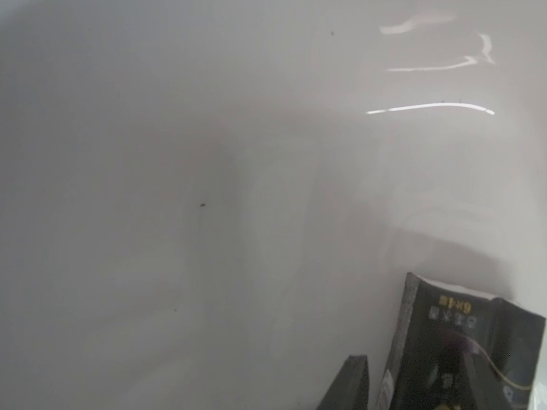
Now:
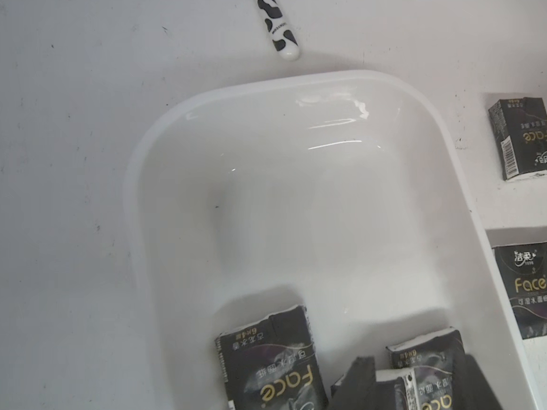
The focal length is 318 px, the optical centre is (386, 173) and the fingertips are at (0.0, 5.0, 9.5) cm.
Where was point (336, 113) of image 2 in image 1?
[439, 41]
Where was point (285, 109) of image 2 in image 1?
[330, 11]
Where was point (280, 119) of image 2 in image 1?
[321, 39]
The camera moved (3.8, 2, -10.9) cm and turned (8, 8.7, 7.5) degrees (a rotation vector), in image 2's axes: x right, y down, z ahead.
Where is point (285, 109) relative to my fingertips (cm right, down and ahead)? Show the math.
Match in image 1: (330, 11)
Lens distortion: small, but non-square pixels can throw off triangulation
Estimated depth ≈ 19.0 cm
Right of the camera ≈ -6.1 cm
Down from the camera ≈ -3.6 cm
Offset = (right, down, depth) − fingertips = (-6.1, -3.6, 19.0) − (0.0, 5.0, 9.5) = (-6.1, -8.6, 9.5) cm
Between the fingers? no
